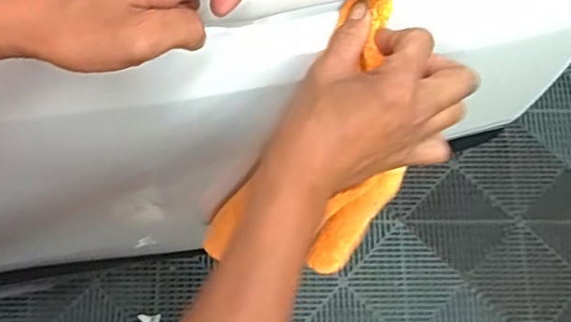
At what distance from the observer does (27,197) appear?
654 millimetres

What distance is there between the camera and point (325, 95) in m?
0.40

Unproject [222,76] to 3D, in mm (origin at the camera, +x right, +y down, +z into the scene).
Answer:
(-48, -64, 467)

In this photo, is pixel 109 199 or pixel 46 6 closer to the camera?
pixel 46 6

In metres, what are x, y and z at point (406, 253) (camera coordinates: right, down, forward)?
(0.300, 0.228, 1.504)

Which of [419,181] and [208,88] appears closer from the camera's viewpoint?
[208,88]

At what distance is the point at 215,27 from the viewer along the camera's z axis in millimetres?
442

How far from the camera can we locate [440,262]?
1496 mm

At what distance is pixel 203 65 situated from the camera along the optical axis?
465mm

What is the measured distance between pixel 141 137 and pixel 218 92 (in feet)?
0.32

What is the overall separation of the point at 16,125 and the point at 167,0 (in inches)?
9.09

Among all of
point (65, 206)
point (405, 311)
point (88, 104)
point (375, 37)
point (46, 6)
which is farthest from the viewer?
point (405, 311)

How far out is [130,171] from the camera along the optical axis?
59.2cm

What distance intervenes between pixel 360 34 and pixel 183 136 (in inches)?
7.35

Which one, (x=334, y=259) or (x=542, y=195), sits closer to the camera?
(x=334, y=259)

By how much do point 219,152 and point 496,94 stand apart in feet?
0.84

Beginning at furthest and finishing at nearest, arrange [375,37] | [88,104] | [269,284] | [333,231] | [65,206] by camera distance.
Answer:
[65,206] > [333,231] > [88,104] > [375,37] > [269,284]

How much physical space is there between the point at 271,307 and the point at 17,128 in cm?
27.5

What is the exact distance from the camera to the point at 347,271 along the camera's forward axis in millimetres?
1500

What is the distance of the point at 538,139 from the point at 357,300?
639 mm

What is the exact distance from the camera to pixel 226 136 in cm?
53.5

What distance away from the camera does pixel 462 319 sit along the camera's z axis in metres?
1.45

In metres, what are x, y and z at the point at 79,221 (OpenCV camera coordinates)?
(-0.261, 0.077, 0.774)
